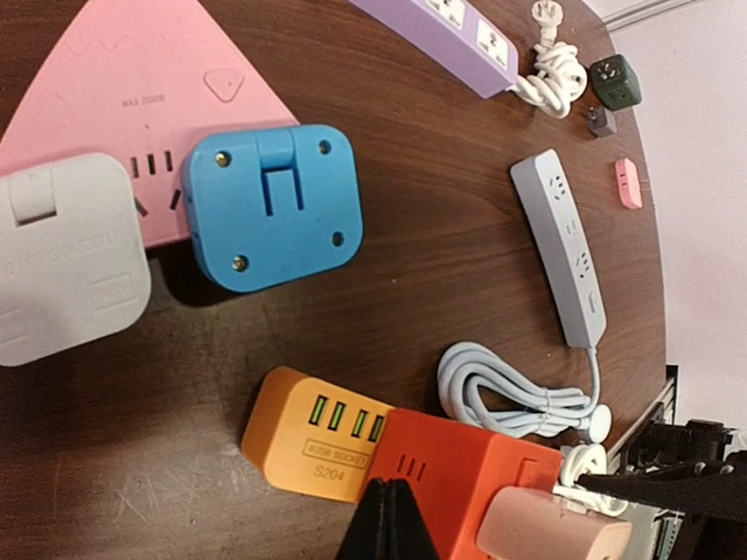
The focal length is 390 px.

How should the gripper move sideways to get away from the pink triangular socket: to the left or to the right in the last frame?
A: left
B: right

B

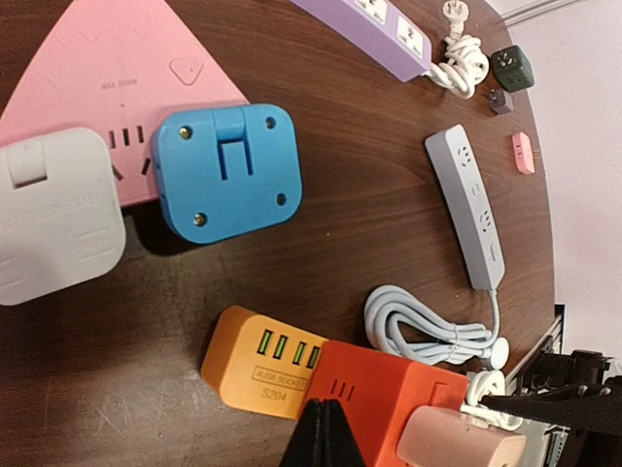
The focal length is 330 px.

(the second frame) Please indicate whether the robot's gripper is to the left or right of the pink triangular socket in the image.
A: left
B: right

B

